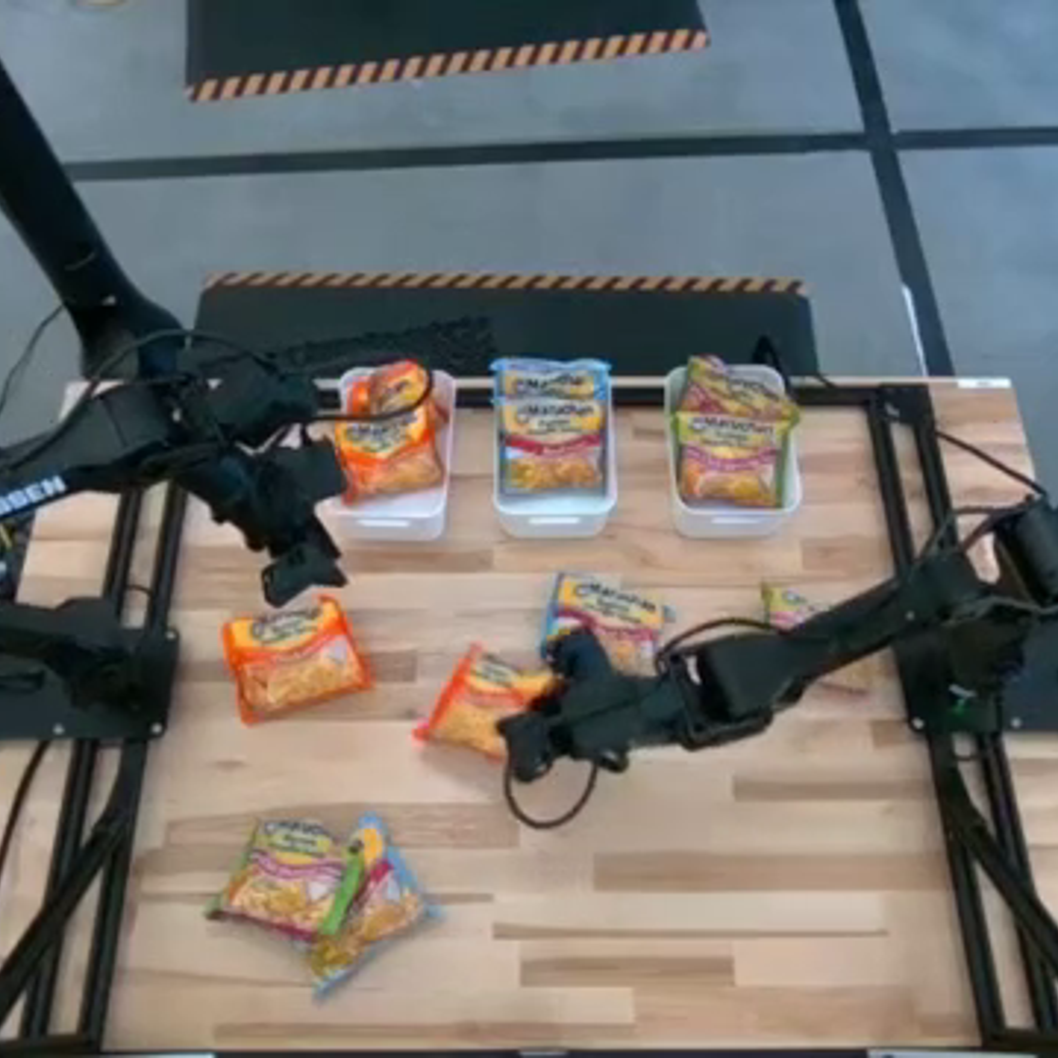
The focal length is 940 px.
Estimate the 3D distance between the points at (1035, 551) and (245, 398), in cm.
60.6
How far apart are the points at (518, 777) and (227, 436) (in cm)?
36.5
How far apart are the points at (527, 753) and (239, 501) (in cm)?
32.2
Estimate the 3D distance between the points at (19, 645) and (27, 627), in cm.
1.8
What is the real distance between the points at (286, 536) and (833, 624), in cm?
46.2
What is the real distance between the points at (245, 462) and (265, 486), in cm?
2.6
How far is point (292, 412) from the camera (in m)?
0.759
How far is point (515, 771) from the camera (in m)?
0.783
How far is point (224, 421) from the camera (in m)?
0.752
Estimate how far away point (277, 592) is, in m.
0.782
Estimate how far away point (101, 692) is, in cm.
93.4
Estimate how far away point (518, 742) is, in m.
0.777
